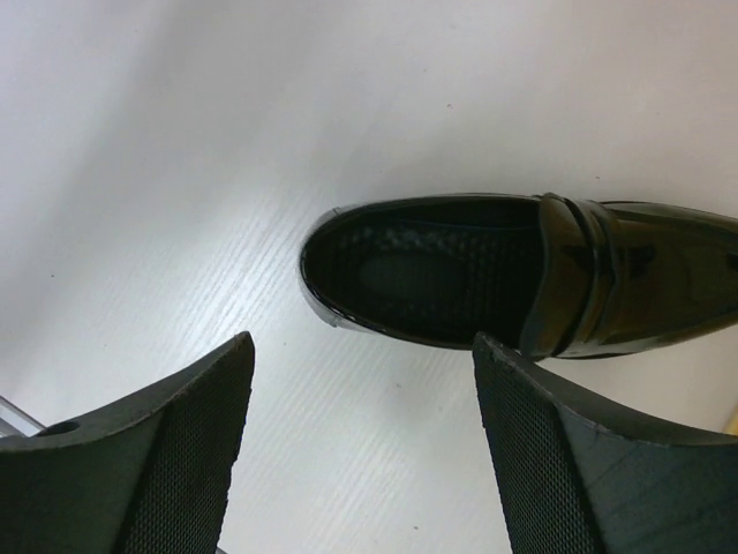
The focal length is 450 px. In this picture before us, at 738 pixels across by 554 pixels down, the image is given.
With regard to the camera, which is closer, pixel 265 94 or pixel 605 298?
pixel 605 298

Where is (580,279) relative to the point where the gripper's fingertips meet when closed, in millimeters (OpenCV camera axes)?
(112, -20, 81)

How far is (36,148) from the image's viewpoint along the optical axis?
312mm

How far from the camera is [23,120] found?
31.2 centimetres

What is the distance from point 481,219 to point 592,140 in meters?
0.12

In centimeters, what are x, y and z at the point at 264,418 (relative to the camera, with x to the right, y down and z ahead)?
(-7.0, 9.7, 30.9)

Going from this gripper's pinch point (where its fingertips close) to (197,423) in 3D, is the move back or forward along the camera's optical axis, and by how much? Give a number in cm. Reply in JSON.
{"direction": "back", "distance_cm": 5.1}

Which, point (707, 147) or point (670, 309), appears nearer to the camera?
point (670, 309)

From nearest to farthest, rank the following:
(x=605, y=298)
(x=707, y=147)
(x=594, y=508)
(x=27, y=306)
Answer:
(x=594, y=508)
(x=605, y=298)
(x=707, y=147)
(x=27, y=306)

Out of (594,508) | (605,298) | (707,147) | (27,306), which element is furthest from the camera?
(27,306)

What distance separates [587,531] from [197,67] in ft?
1.10

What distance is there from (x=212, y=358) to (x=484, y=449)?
0.24 meters

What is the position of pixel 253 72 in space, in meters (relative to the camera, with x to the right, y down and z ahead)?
(-0.077, -0.140, 0.304)

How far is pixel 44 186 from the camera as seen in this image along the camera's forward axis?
0.31 metres

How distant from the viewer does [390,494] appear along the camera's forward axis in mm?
307

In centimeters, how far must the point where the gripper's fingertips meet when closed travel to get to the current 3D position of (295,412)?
18.1

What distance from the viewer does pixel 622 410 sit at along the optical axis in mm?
81

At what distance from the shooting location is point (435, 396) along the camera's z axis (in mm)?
304

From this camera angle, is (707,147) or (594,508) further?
(707,147)

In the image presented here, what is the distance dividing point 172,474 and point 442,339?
0.18 m

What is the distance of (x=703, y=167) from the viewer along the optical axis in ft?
0.96

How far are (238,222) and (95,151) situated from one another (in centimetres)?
11.3

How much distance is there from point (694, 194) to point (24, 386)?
47.9 cm

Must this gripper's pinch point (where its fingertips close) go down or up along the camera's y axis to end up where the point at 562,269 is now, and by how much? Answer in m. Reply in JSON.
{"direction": "up", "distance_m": 0.025}

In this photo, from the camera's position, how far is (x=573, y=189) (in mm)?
297

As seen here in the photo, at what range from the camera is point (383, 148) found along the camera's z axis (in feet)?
0.99

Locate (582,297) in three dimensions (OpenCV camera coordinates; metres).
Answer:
(0.112, 0.010, 0.232)
